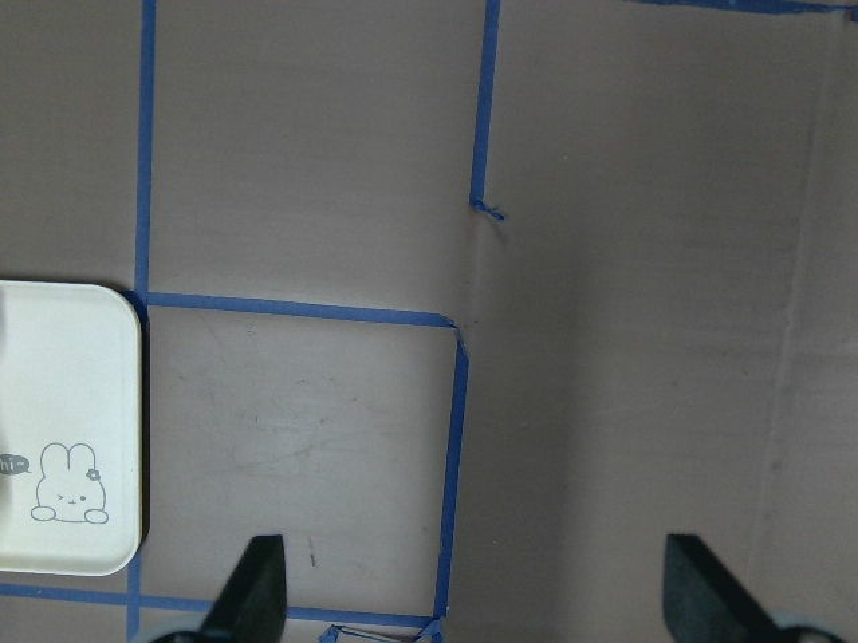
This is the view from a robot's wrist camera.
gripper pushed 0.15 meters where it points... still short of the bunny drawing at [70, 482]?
yes
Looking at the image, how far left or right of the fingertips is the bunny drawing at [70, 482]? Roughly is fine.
left: 11 inches
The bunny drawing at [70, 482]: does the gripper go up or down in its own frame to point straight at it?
down
